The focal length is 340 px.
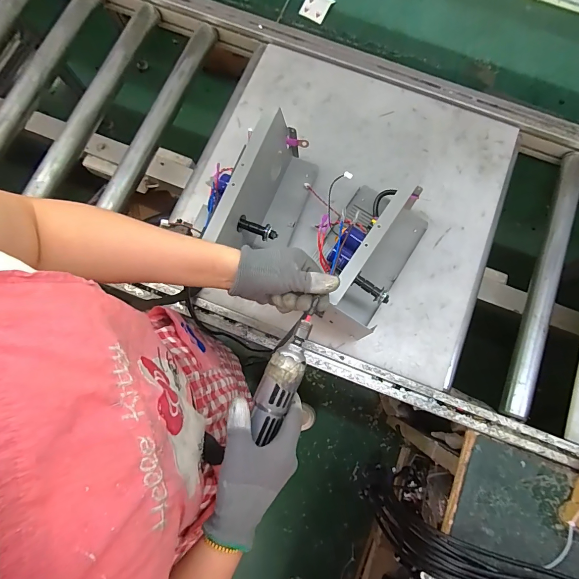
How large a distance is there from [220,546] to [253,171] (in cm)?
47.4

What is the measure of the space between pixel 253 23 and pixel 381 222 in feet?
2.049

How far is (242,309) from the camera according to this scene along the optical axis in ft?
2.151

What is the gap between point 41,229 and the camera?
342 mm

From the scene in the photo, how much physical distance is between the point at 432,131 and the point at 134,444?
0.775 metres

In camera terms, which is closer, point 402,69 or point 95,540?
point 95,540

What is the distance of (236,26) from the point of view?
798mm

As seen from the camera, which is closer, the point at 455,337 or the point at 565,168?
the point at 455,337

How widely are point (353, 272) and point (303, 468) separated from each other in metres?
1.044

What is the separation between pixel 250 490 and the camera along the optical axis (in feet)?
1.084

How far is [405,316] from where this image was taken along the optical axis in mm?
634

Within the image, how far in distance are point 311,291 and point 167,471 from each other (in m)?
0.223

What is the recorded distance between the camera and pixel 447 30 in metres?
0.782

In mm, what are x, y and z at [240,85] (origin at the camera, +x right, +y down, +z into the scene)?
(-103, -456, 788)

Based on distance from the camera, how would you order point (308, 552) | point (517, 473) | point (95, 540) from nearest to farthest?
point (95, 540) → point (517, 473) → point (308, 552)

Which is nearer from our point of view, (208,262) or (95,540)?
(95,540)

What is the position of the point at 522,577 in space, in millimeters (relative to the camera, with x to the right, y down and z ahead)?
(382, 470, 518)

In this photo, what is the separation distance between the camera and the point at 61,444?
21.9cm

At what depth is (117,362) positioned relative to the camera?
273 millimetres

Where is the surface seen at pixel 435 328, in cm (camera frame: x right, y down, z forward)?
(27.9, 7.4, 62.4)

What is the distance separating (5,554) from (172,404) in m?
0.140

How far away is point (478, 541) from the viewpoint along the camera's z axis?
54.8cm

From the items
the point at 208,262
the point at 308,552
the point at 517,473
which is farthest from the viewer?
the point at 308,552
